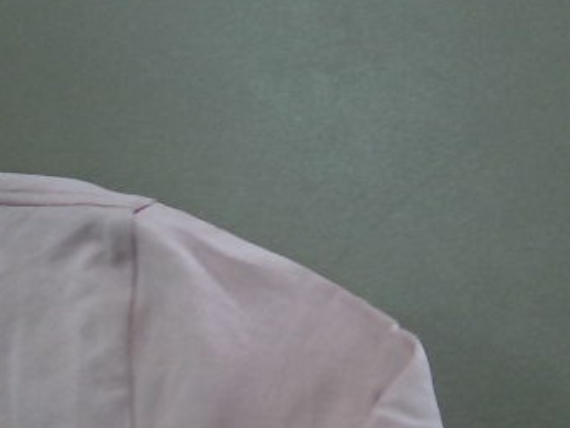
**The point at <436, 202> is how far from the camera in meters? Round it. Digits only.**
0.24

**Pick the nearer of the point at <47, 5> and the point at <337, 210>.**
point at <337, 210>

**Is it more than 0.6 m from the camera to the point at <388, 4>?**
Nope.

